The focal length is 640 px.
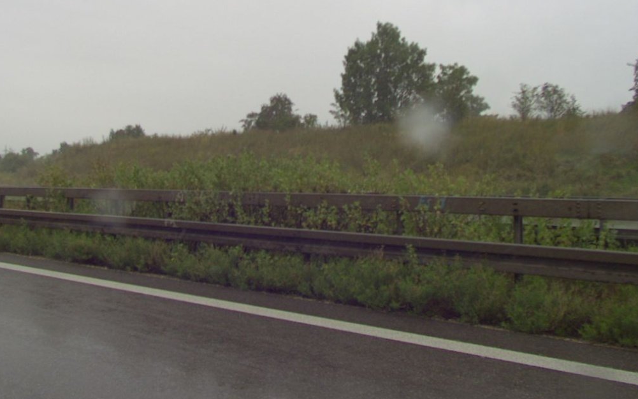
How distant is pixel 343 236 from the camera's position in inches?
301

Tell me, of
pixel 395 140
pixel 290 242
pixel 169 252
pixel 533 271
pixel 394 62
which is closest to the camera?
pixel 533 271

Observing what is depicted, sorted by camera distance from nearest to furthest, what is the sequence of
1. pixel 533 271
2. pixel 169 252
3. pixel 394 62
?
pixel 533 271 → pixel 169 252 → pixel 394 62

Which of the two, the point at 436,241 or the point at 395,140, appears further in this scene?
the point at 395,140

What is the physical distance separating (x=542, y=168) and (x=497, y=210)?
2734 centimetres

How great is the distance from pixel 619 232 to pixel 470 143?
29703 millimetres

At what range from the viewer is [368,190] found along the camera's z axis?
799 centimetres

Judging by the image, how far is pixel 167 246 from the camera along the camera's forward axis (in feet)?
30.4

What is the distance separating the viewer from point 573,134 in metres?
35.1

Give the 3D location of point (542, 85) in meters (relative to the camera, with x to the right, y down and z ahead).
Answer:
(13.23, -6.73, 40.15)

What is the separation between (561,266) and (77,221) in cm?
776

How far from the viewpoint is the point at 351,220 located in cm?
836

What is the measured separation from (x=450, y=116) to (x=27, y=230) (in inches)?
1355

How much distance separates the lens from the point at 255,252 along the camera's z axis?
28.3ft

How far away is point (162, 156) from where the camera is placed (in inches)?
2041

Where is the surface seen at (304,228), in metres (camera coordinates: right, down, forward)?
(-0.20, 0.36, 8.28)

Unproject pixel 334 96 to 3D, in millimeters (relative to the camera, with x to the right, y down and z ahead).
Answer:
(1402, -9432, 60205)

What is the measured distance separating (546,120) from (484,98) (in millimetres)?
24298

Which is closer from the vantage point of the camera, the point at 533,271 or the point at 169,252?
the point at 533,271

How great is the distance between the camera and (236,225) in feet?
28.1

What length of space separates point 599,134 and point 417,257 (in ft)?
101

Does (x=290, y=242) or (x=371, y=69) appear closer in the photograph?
(x=290, y=242)

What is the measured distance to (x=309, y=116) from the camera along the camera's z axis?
166 ft
